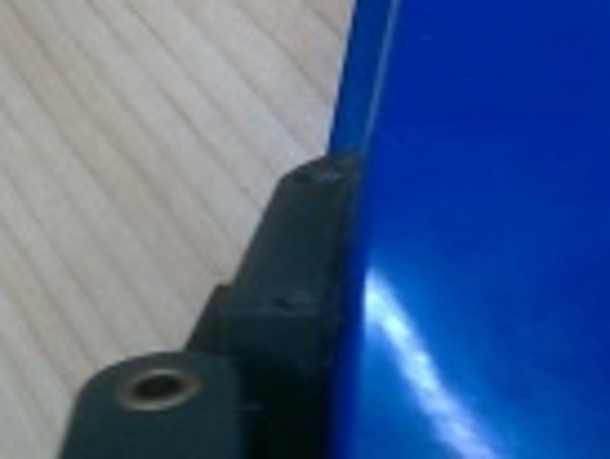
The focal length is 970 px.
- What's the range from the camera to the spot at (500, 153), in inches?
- 3.1 inches
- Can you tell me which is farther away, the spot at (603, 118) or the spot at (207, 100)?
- the spot at (207, 100)
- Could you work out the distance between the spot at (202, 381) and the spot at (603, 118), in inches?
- 1.5 inches
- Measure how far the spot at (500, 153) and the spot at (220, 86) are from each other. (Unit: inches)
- 3.6 inches
